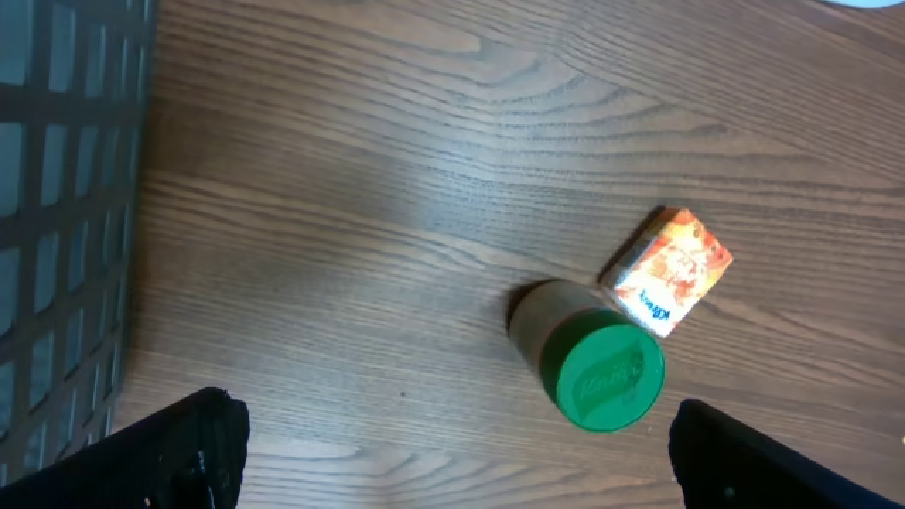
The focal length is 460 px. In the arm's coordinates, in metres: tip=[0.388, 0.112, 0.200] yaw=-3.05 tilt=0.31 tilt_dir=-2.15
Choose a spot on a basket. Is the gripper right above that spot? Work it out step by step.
Basket: pixel (57, 212)
Where the gripper would land: (389, 240)
Offset right in the picture: about -0.118 m
Offset up in the picture: about 0.033 m
Picture right, in the arm's axes = (cos(yaw), sin(yaw)) = (cos(-3.05), sin(-3.05)) = (-0.996, -0.091)
Picture up, in the arm's axes = (-sin(yaw), cos(yaw)) = (0.091, -0.996)
Move = offset right * picture right + offset up * picture up = -0.118 * (-0.996, -0.091) + 0.033 * (0.091, -0.996) = (0.121, -0.022) m
New position = tip + move = (0.388, 0.112) + (0.121, -0.022) = (0.509, 0.090) m
Distance to move = sqrt(0.121^2 + (-0.022)^2) = 0.123 m
Lined up (within 0.02 m)? 0.123 >= 0.02, so no
